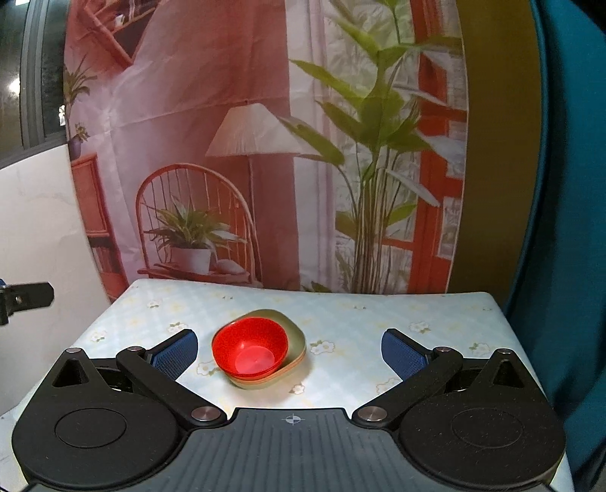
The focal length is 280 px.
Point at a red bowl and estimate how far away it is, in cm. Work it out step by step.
Position in the image: (251, 347)
Opposite edges: (211, 348), (287, 348)
Size in pixels = 287 - 211 = 76 px
Physical size ≈ 12.1 cm
Depth = focal length · physical size / size in pixels = 280 · 12.1 / 76 = 44.6 cm
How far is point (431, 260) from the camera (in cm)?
62.7
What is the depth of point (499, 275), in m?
0.639
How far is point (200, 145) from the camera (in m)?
0.653
